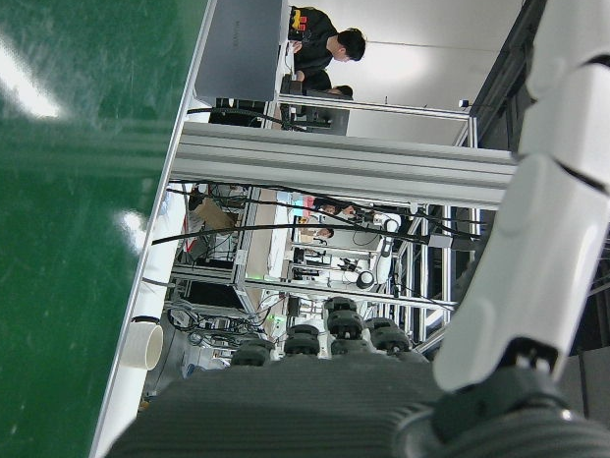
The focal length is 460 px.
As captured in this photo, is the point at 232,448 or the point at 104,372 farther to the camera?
the point at 104,372

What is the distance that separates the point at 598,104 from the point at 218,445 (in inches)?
3.15

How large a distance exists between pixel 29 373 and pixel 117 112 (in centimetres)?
14.0

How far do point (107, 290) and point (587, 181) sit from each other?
9.87 inches

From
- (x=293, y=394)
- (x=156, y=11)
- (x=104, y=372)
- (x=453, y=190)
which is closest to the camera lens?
(x=293, y=394)

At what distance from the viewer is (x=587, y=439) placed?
0.186 ft

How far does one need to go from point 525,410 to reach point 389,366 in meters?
0.033

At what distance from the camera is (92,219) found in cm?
23.7

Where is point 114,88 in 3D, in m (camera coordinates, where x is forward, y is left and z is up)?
(0.246, 0.103, 0.076)

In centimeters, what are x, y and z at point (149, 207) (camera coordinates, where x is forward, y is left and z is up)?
(30.9, 10.5, 1.4)

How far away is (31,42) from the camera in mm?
178

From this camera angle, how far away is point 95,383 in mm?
257

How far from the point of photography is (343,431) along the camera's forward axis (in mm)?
73

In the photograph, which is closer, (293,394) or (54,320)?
(293,394)

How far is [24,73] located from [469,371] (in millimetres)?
189

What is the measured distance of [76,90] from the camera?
21.1 centimetres

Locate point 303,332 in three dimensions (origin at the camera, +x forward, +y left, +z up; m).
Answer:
(0.169, 0.001, -0.038)

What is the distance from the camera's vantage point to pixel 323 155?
0.466m

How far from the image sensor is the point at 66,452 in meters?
0.231

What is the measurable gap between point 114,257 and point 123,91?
0.095 metres

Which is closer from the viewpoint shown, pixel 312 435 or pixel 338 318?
pixel 312 435

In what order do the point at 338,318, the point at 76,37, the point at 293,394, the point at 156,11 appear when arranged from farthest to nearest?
the point at 156,11 > the point at 76,37 > the point at 338,318 > the point at 293,394

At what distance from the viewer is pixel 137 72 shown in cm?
27.1
